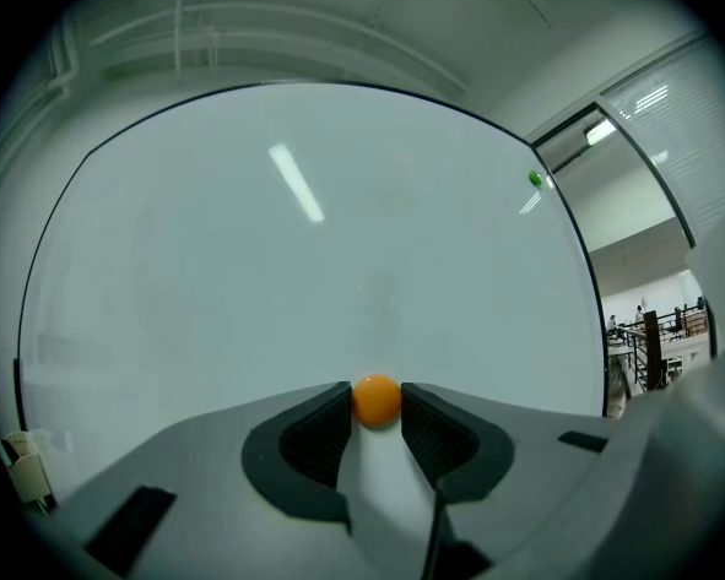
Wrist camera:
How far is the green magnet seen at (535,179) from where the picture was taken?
0.198 m.
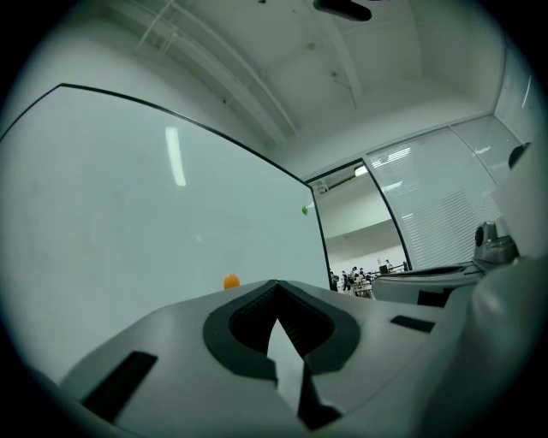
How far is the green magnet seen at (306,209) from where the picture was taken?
0.480 m.
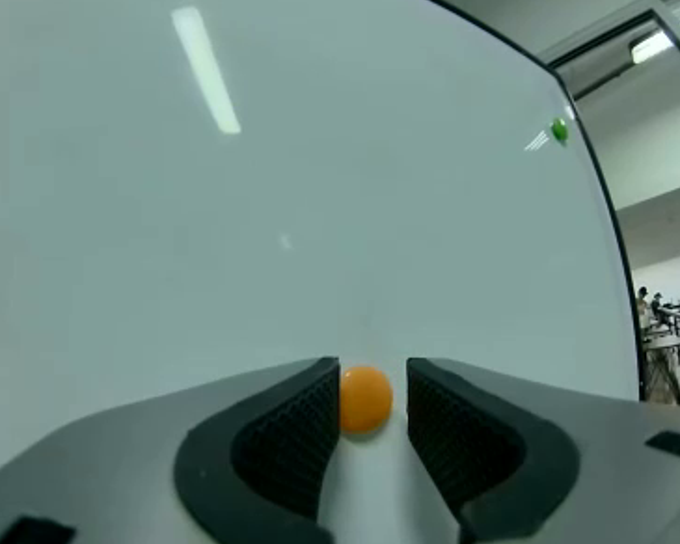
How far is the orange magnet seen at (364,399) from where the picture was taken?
0.124 m.
